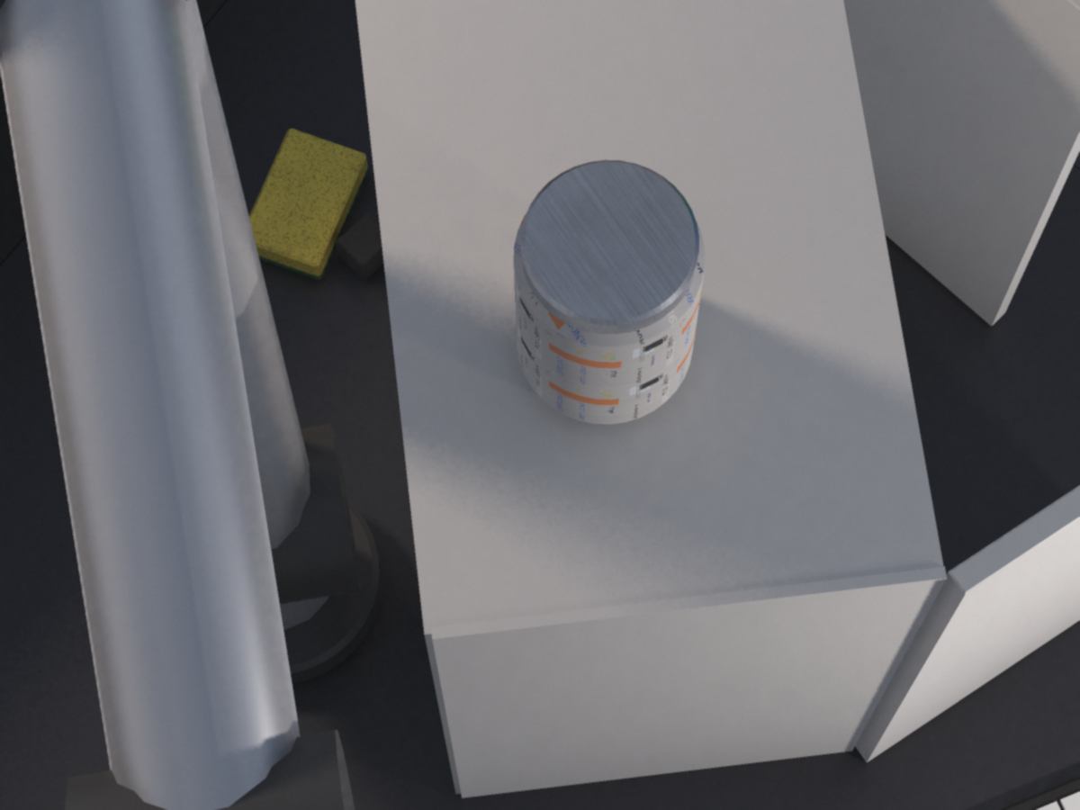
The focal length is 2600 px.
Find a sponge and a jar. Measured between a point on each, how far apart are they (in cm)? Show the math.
Sponge: at (306, 202), depth ≈ 177.0 cm
Jar: at (607, 291), depth ≈ 117.2 cm
Difference in the image plane ≈ 20.8 cm
Depth difference = 177.0 - 117.2 = 59.8 cm
Distance = √(difference in the image plane² + depth difference²) = √(20.8² + 59.8²) = 63.3 cm
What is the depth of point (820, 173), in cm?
134.0
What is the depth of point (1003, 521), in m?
1.722
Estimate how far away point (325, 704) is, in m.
1.685
